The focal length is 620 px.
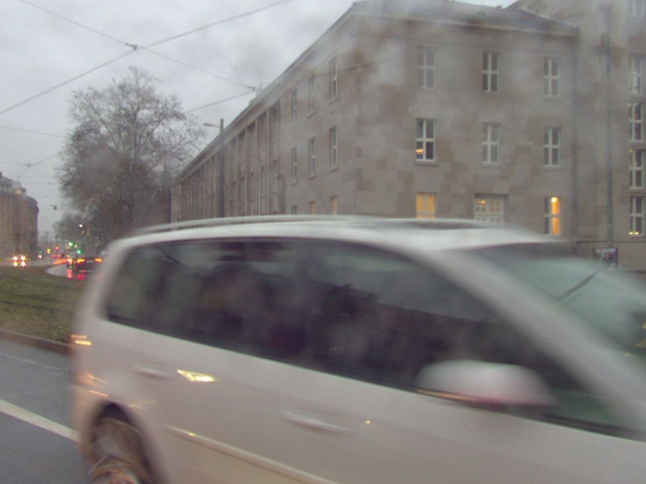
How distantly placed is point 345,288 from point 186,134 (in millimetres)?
55124

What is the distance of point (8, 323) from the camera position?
11249 millimetres

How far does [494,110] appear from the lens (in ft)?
106

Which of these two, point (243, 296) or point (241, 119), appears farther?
point (241, 119)

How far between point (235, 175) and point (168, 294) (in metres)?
52.7

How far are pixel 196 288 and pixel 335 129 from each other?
2976 centimetres

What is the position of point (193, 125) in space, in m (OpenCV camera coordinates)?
(-11.96, -10.47, 56.01)

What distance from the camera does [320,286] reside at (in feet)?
8.64

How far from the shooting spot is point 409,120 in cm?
3059

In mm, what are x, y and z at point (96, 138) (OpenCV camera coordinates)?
(-20722, -9230, 54641)

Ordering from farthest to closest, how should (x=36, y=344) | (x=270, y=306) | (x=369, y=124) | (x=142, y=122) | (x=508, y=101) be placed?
(x=142, y=122)
(x=508, y=101)
(x=369, y=124)
(x=36, y=344)
(x=270, y=306)

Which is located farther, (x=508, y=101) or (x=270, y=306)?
(x=508, y=101)

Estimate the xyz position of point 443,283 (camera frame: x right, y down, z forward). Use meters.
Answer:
(0.41, 0.14, 2.21)

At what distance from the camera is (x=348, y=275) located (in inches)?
104

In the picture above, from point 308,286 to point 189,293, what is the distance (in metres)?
0.80

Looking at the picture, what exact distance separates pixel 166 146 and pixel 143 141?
224 cm

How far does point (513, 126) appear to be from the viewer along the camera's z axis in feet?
107

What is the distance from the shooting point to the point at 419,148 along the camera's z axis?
1409 inches

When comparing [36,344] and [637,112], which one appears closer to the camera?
[36,344]

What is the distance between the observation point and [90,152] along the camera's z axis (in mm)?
47247

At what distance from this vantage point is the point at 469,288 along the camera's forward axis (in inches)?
91.3

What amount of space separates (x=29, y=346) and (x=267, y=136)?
119ft

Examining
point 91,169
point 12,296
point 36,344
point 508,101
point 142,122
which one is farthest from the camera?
point 142,122
